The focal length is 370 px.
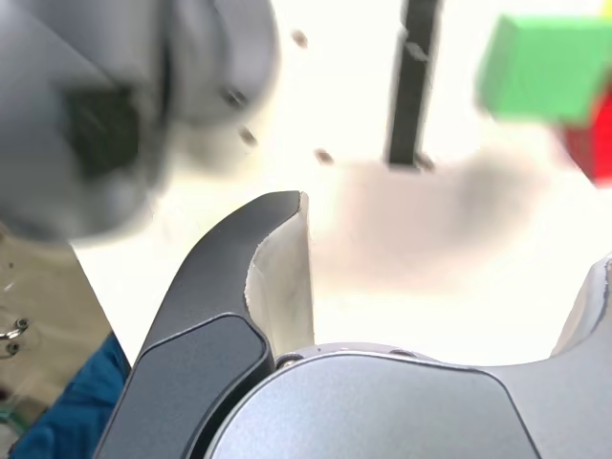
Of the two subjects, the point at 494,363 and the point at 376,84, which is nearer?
the point at 376,84

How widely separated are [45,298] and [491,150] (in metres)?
1.666

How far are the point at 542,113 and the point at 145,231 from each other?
29.2 cm

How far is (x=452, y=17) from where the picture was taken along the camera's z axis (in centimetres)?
18.3

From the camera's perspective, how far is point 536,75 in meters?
0.156

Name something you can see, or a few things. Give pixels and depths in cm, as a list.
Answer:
- pale table (363, 115): 22.1 cm

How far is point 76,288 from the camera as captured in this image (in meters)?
1.352

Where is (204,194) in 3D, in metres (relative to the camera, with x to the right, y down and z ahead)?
(-0.075, -0.027, 0.283)

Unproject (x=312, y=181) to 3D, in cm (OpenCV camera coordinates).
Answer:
(0.6, -3.3, 25.6)

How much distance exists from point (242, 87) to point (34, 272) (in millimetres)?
1504

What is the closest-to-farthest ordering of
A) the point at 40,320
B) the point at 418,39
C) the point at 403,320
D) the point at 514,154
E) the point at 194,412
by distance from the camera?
the point at 194,412, the point at 418,39, the point at 514,154, the point at 403,320, the point at 40,320

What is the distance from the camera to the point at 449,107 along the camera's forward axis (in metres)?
0.208

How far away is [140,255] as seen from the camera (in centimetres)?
34.1

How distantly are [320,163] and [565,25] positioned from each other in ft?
0.463

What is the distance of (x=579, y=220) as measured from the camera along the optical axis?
23.1cm

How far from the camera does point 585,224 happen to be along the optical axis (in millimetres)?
231

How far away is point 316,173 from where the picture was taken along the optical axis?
0.252 m

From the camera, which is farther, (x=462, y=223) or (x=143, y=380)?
(x=462, y=223)
